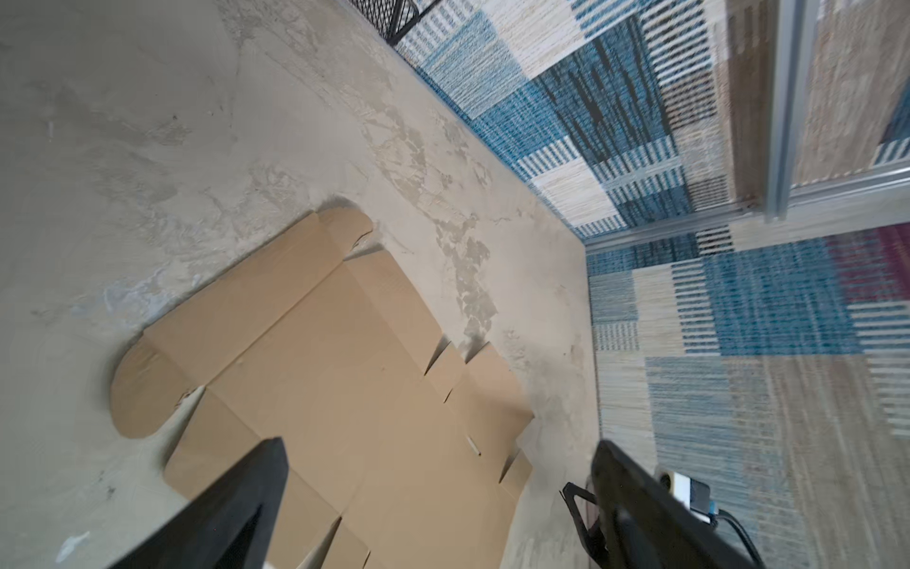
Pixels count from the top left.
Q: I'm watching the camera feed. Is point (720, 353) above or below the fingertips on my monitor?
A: above
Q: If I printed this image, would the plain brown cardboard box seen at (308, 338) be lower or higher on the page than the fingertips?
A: higher
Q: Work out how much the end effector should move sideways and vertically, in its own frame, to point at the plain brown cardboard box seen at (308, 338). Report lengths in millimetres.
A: 111 left, then 78 down
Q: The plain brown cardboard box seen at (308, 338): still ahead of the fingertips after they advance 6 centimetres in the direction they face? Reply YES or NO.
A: YES
